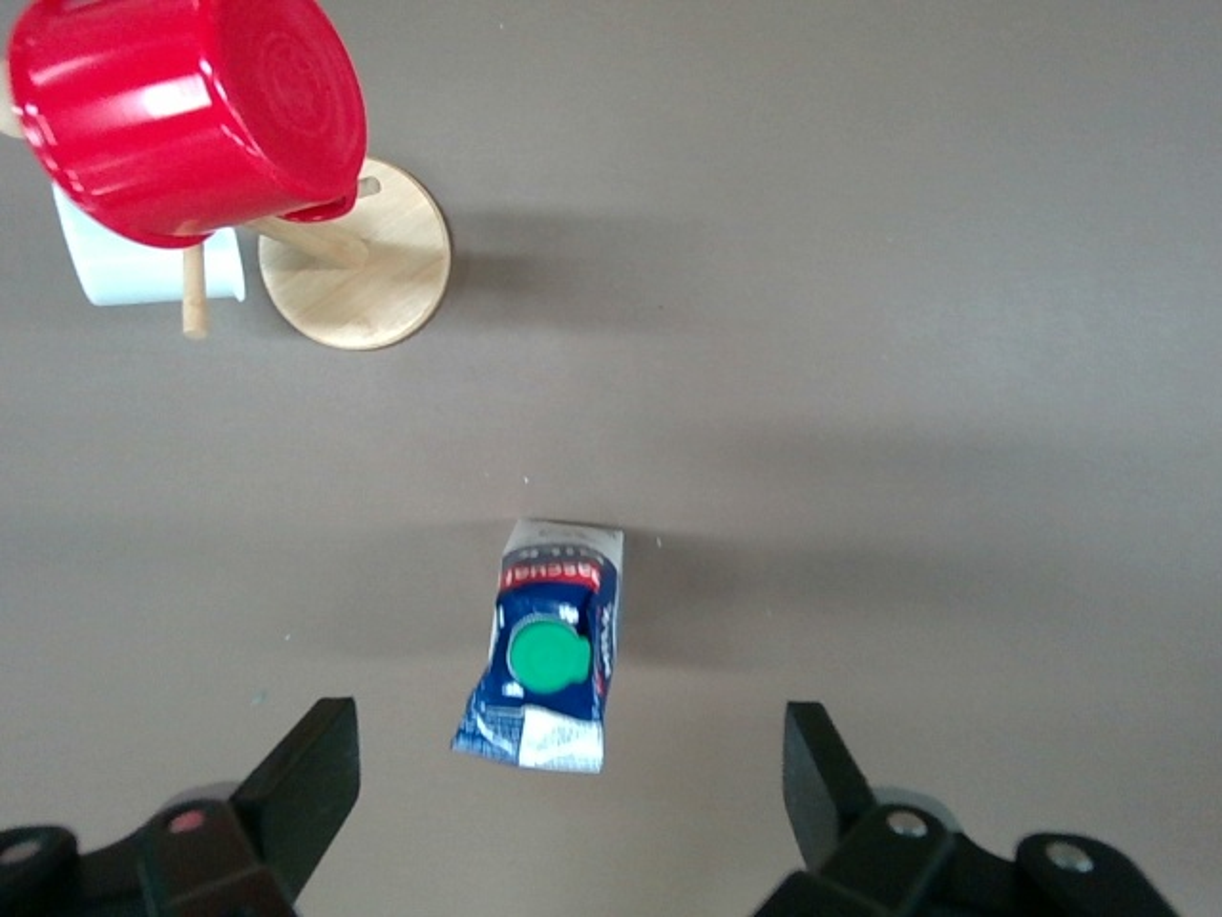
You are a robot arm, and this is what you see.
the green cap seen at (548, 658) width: 3.7 centimeters
